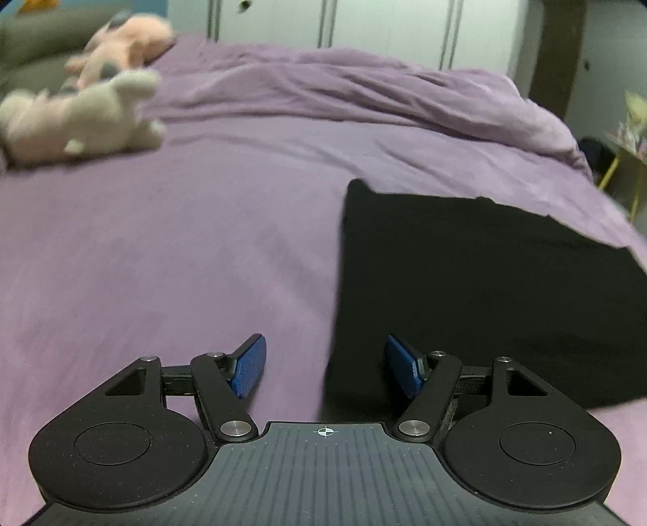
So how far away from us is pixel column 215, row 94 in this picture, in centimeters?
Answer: 60 centimeters.
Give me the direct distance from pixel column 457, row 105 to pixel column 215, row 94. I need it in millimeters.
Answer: Close to 597 millimeters.
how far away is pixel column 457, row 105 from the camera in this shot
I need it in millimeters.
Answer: Maybe 633 millimeters.
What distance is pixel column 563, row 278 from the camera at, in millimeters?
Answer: Maybe 232 millimeters.
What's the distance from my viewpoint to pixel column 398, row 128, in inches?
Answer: The depth is 24 inches.
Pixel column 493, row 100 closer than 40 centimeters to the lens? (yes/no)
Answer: No
